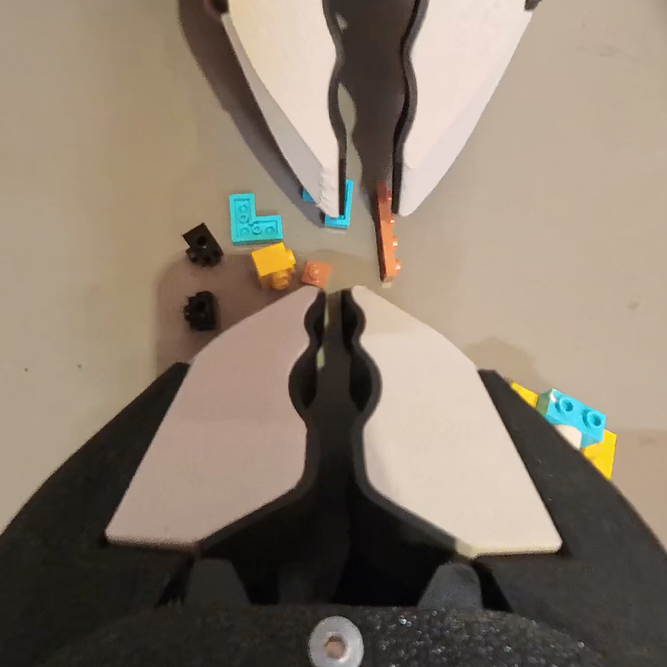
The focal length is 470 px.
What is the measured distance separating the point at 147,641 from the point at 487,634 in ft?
0.121

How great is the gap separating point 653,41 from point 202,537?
0.229 metres

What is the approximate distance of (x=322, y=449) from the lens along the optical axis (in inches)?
5.57

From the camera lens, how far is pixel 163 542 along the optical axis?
0.064 m

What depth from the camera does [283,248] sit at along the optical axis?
0.139m

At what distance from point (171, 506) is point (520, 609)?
0.159 ft

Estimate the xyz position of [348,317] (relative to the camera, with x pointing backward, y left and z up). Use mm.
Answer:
(-120, -4, 4)

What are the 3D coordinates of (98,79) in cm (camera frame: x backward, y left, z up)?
(-15.7, 8.0, 8.6)

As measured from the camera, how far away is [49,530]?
2.57 inches

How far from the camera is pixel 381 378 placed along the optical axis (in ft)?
0.306

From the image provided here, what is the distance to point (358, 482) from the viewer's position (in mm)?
74

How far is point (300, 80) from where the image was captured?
4.30 inches

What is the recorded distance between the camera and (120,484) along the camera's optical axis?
7.1 cm

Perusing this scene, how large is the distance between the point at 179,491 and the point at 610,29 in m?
0.218

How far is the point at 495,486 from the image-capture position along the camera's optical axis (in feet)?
0.240

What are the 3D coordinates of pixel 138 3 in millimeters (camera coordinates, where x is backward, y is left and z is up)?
(-163, 69, 117)

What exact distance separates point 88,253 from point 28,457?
62mm
